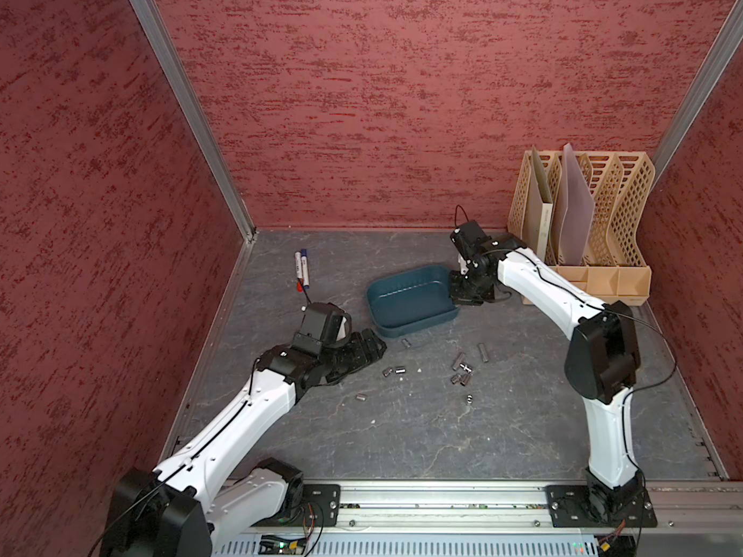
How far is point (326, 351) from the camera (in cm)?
67.3
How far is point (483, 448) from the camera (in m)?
0.828
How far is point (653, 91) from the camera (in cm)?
92.5
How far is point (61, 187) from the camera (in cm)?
61.1
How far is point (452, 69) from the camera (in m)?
0.874
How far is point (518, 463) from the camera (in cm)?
81.1
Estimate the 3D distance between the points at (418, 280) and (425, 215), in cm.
25.0
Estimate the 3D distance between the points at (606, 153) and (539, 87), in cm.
28.6
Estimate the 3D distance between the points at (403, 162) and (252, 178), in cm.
44.1
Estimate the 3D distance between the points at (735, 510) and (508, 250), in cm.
69.7
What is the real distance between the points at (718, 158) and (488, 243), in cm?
61.1
